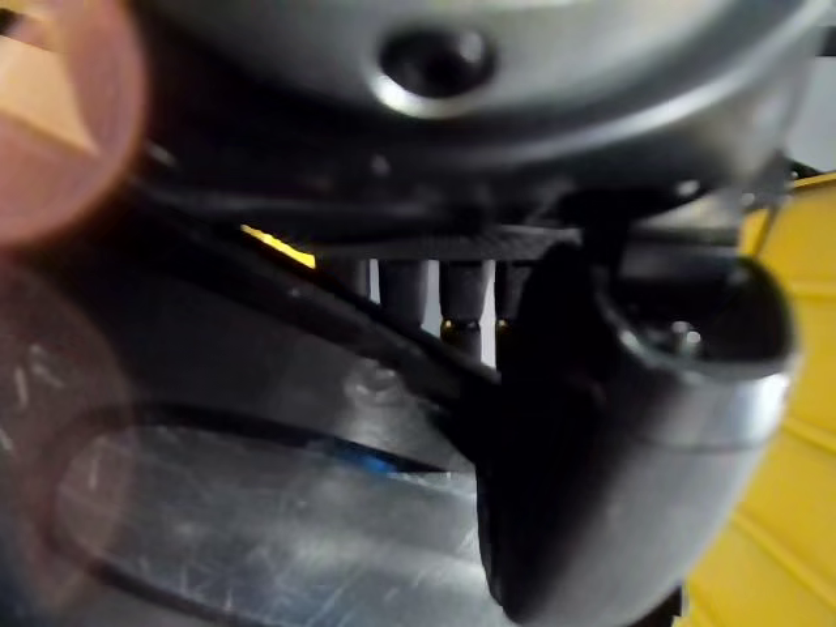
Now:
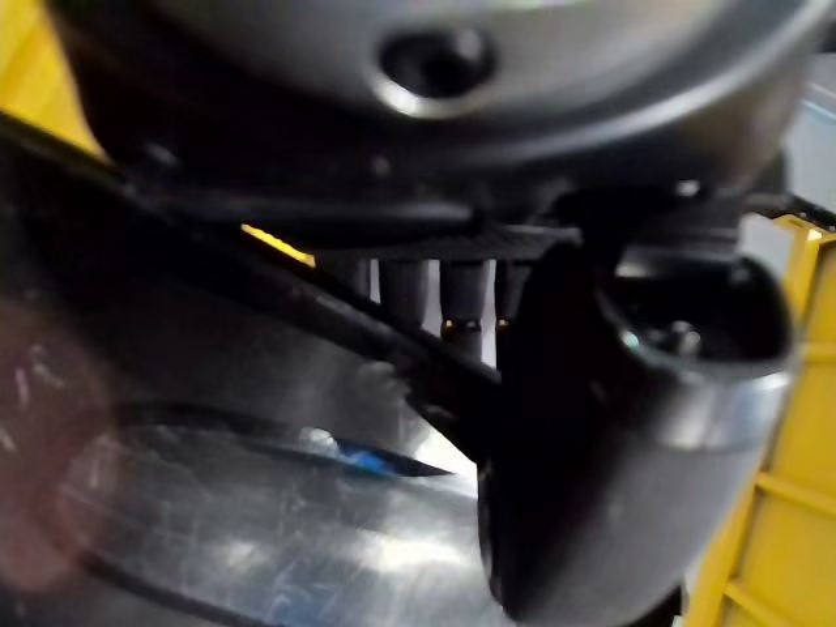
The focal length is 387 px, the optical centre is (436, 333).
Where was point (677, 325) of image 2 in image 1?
on the gripper
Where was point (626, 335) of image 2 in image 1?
on the gripper
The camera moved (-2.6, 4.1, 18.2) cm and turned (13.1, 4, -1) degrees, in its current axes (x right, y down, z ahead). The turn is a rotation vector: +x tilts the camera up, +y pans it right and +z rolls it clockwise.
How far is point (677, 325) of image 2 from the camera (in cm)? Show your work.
Match in image 1: it moves with the camera, so can't triangulate
Depth ~ 5.0 cm
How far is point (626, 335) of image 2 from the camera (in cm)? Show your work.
Match in image 1: it moves with the camera, so can't triangulate
Depth ~ 4.6 cm
